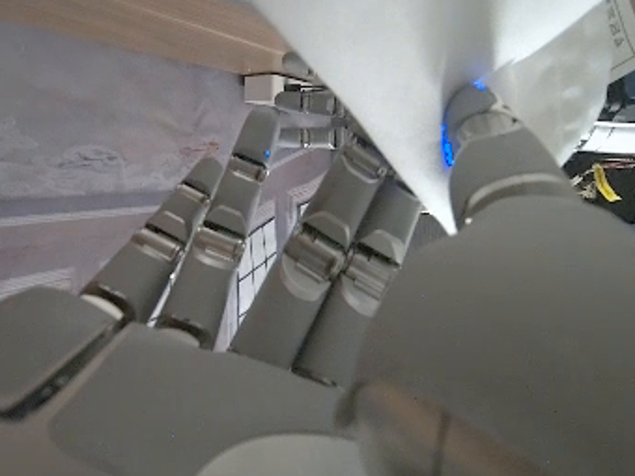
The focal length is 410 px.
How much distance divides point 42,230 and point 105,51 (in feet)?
0.781

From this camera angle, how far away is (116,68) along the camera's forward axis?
21.83 inches

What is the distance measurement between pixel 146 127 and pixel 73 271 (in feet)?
0.731

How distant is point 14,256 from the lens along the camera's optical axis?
450mm

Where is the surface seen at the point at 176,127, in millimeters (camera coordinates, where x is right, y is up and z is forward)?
(-230, 164, 657)

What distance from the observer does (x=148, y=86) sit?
0.603 meters

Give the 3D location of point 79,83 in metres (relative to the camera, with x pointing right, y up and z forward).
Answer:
(-0.306, 0.183, 0.509)

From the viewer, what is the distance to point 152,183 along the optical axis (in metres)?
0.617

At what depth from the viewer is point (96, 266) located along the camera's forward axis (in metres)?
0.542

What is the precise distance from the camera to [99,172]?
0.539 meters

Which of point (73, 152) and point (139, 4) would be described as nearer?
point (139, 4)

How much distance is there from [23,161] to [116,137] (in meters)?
0.131

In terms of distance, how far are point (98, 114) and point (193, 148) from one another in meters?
0.177

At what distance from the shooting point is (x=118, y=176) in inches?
22.21

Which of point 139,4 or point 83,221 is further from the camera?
point 83,221

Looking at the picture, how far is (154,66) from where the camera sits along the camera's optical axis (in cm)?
61.0
